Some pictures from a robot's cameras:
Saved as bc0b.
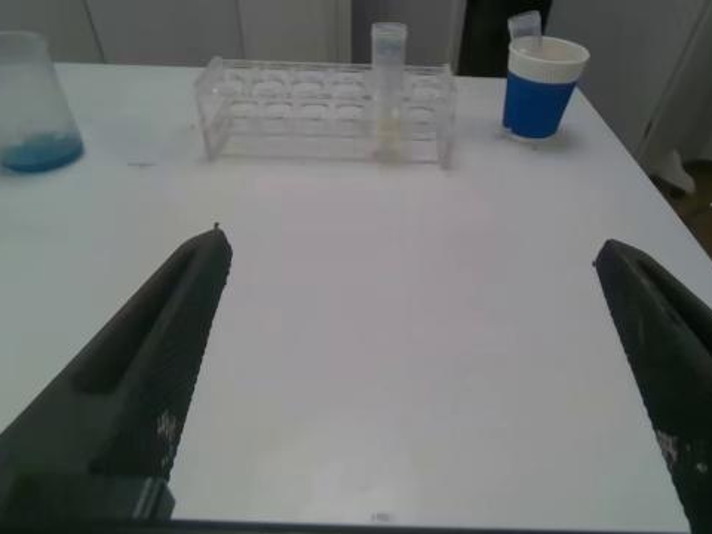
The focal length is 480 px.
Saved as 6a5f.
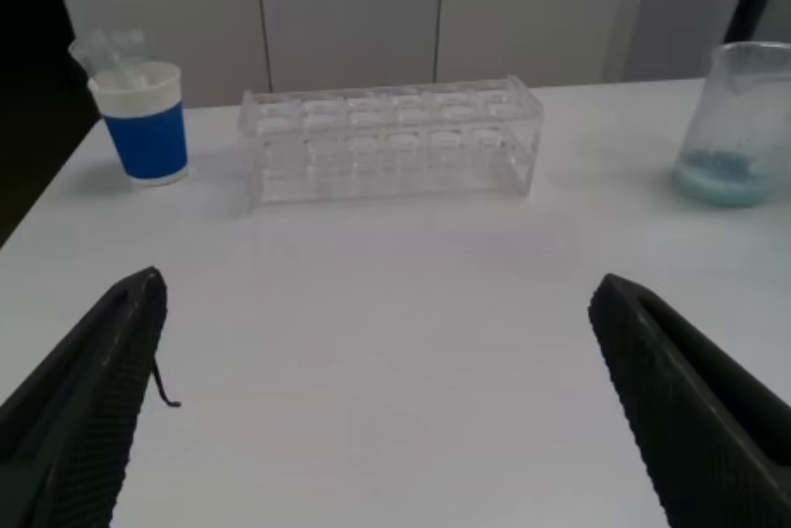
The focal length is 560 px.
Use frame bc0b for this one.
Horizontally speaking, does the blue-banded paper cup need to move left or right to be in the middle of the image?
Left
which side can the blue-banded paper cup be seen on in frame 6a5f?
Left
